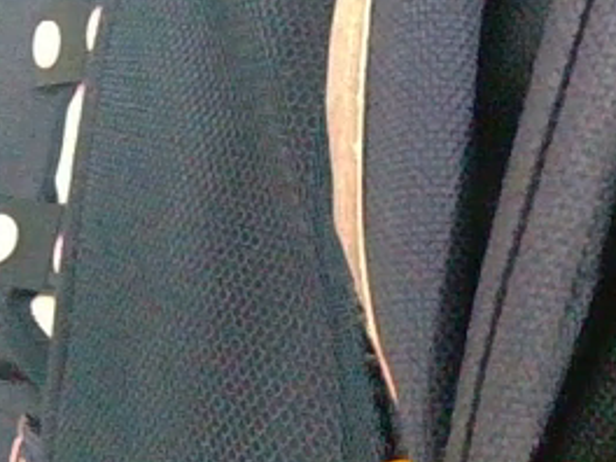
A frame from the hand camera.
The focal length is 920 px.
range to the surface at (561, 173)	7.0 centimetres
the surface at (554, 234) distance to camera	7.0 centimetres
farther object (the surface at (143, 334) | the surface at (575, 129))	The surface at (143, 334)
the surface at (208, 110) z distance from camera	13.1 centimetres
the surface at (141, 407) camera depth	13.4 centimetres
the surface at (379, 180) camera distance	8.5 centimetres
